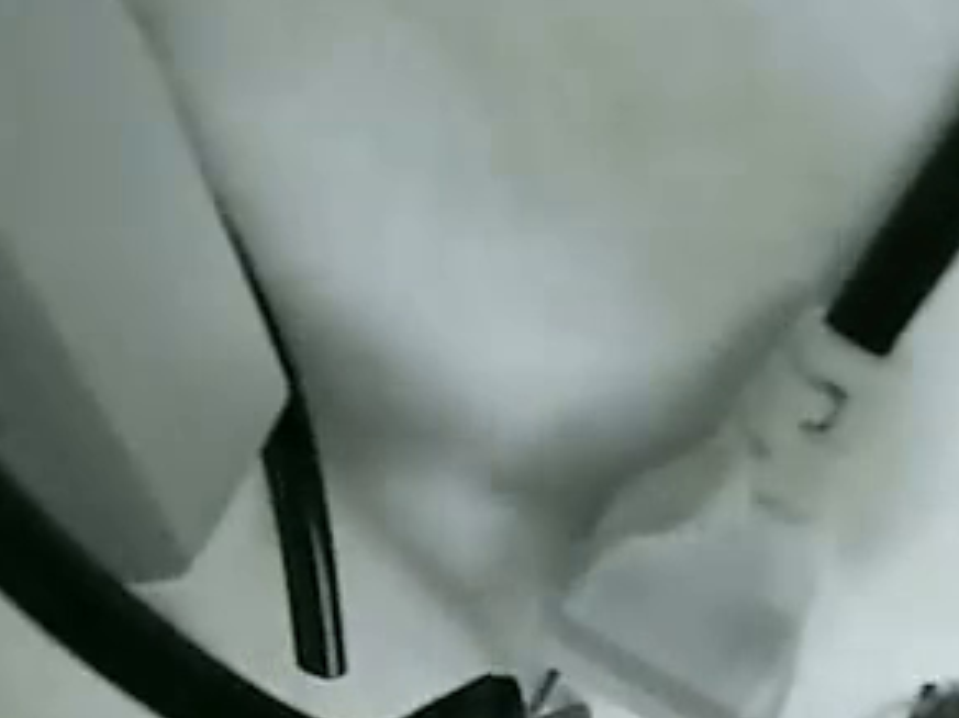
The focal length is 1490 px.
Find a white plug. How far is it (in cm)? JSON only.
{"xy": [680, 617], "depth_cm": 12.1}
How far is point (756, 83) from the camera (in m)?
0.092
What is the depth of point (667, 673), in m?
0.123
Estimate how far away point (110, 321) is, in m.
0.092
